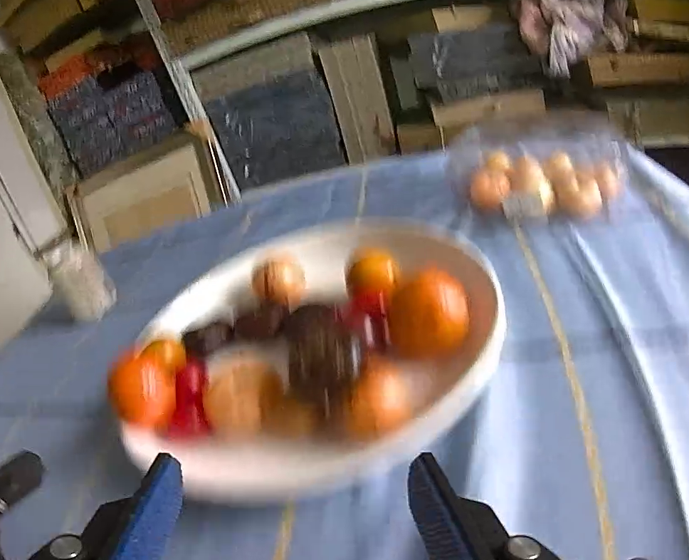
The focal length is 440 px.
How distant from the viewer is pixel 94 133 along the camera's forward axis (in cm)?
143.8

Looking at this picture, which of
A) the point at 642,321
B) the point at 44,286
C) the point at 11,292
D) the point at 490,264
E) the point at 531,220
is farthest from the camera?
the point at 44,286

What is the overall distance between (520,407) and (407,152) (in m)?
1.201

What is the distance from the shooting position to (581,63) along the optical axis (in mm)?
979

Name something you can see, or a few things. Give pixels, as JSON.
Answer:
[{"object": "white plate", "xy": [301, 467]}]

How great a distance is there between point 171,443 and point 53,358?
0.301 meters

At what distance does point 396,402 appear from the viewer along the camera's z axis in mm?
201

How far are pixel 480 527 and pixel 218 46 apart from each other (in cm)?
141.2

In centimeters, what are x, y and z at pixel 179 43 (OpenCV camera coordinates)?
(-48.9, -77.7, 117.6)

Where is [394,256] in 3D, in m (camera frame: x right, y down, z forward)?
(0.040, -0.019, 0.348)

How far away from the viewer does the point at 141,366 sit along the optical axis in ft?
0.747

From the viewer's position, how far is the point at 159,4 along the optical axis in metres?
1.049

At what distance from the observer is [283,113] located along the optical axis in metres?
1.318

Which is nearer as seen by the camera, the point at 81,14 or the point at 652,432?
the point at 652,432

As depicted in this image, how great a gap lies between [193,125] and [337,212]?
1000 mm

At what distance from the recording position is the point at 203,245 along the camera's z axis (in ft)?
1.826

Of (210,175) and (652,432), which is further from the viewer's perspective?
(210,175)

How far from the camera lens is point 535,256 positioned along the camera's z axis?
33.1 centimetres
